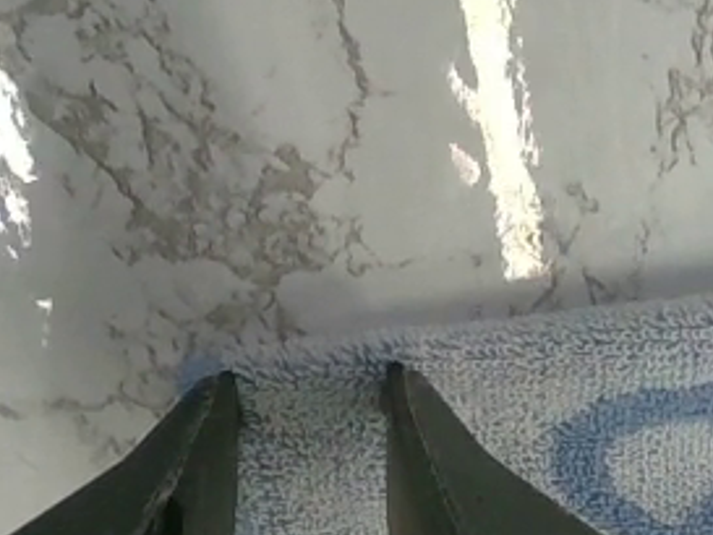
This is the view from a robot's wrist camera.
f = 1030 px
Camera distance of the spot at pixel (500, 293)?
Its depth is about 15.6 cm.
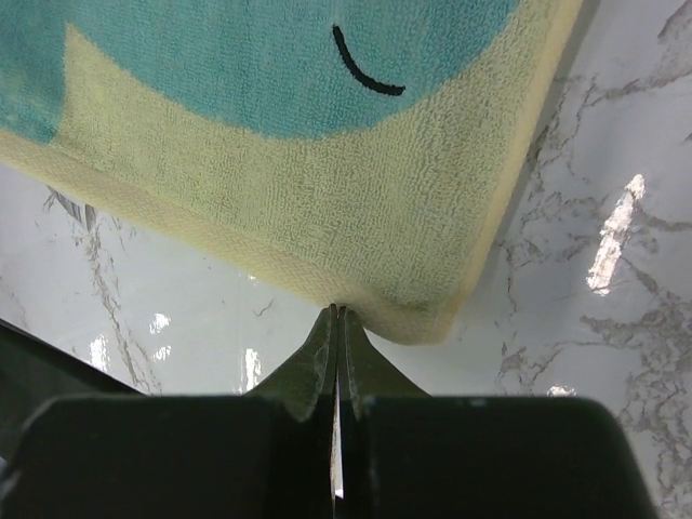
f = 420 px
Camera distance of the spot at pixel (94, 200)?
Its depth is about 18.9 cm.
